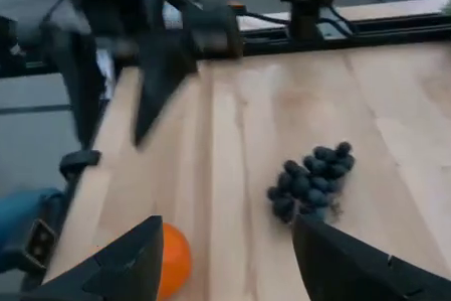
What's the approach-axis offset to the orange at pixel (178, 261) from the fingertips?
Approximately 15.4 centimeters.
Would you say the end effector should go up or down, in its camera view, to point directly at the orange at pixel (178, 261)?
Go down.
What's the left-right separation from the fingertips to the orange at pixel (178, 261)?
2.7 centimeters left or so.
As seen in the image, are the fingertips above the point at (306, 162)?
No.
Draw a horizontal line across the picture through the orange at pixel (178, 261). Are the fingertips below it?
No.
